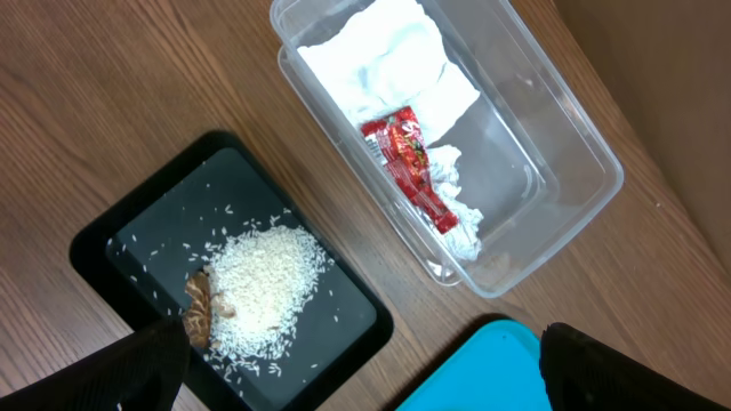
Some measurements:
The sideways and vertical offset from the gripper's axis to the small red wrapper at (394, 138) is 2.8 centimeters right and 3.3 centimeters down.
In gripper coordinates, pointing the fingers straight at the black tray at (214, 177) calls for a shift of 15.8 centimeters left and 6.9 centimeters down.
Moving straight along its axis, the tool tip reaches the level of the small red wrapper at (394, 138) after 30.2 centimeters.
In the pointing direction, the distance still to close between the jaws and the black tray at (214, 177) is 28.5 centimeters.
